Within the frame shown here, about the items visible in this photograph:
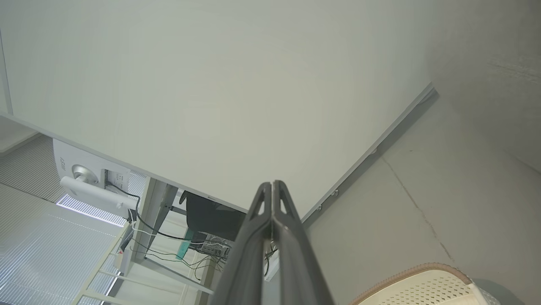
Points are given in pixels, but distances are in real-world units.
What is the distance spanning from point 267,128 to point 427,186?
52.0cm

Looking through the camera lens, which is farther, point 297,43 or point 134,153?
point 134,153

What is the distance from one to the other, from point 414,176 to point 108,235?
3.133 meters

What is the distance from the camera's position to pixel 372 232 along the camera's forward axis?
0.696 m

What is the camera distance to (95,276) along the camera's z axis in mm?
2081

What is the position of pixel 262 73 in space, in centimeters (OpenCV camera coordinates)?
(-2.3, -29.0, 62.1)

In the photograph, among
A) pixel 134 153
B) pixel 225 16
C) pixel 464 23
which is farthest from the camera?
pixel 134 153

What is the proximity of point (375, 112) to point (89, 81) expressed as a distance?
92.4 cm

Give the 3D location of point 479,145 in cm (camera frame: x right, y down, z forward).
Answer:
(53.1, -6.0, 50.6)

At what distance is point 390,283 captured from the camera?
0.419 m

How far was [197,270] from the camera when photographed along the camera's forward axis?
2462 millimetres

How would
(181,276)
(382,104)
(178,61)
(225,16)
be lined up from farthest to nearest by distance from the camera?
(181,276)
(382,104)
(178,61)
(225,16)

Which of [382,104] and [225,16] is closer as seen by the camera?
[225,16]

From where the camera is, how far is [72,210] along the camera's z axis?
7.887ft

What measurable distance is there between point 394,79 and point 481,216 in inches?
16.98

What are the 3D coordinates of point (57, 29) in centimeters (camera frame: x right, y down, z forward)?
(-59.5, -39.2, 54.2)

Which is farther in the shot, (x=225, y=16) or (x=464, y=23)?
(x=225, y=16)

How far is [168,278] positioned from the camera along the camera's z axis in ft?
7.640

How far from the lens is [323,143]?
2.482 feet

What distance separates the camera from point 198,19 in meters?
0.541

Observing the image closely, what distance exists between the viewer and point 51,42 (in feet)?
1.839

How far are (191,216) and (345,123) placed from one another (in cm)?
124.7

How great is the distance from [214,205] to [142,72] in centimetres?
113.5
